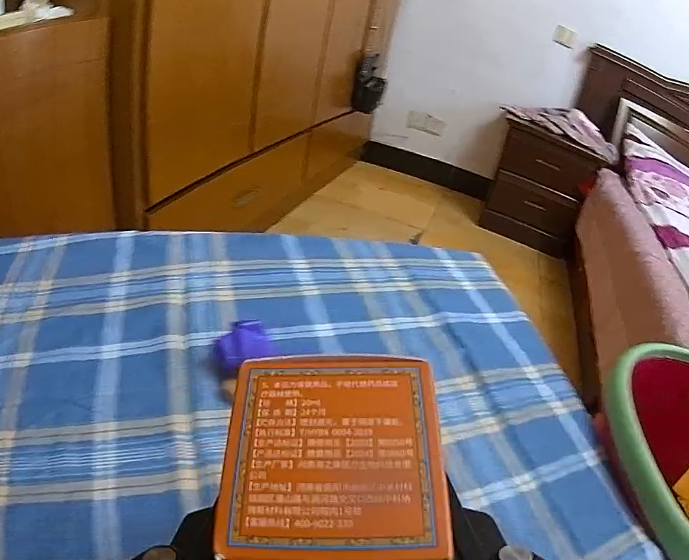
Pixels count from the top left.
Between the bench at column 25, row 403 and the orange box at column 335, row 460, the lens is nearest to the orange box.
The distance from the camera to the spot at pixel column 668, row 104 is 154.7 cm.
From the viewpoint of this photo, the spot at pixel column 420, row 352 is 31.9 cm away.
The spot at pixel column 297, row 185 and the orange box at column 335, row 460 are 156.4 cm apart.
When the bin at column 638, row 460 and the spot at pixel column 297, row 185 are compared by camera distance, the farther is the spot at pixel column 297, row 185.
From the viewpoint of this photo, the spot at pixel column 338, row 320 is 33.2 cm away.
